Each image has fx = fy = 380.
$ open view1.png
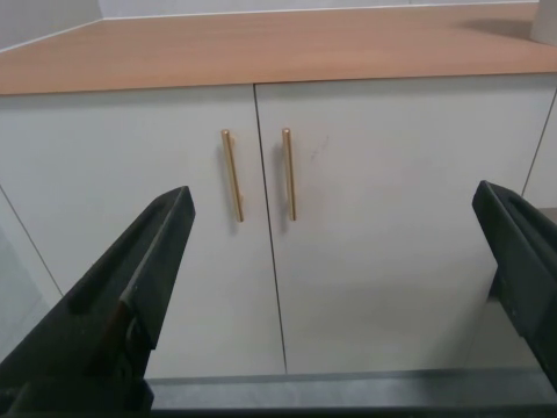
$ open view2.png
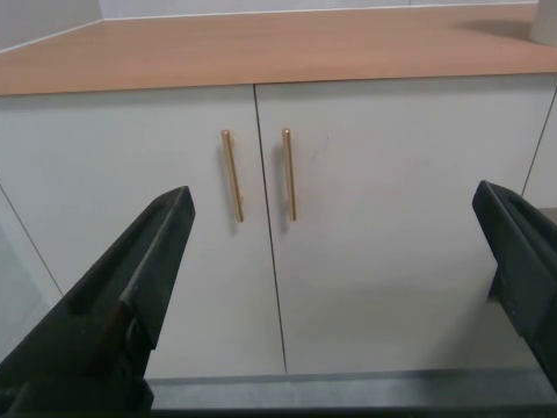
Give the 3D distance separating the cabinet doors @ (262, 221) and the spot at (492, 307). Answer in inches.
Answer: ~19.0 inches
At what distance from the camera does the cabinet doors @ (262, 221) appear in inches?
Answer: ~23.7 inches
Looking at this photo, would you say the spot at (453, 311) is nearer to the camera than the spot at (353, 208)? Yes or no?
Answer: no
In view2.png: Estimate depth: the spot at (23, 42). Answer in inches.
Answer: ~27.1 inches
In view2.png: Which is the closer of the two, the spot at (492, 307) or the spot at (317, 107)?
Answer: the spot at (317, 107)
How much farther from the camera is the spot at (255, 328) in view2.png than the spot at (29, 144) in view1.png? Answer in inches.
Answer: 8.1 inches
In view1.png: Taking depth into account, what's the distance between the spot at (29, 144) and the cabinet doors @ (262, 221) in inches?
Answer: ~13.3 inches
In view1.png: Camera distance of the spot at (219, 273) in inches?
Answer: ~26.3 inches
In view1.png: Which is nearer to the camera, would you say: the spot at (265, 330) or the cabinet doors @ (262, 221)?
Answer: the cabinet doors @ (262, 221)
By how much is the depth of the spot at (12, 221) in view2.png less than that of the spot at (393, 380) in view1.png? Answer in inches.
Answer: 11.0 inches
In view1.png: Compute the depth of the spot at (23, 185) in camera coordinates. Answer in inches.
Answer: ~23.0 inches
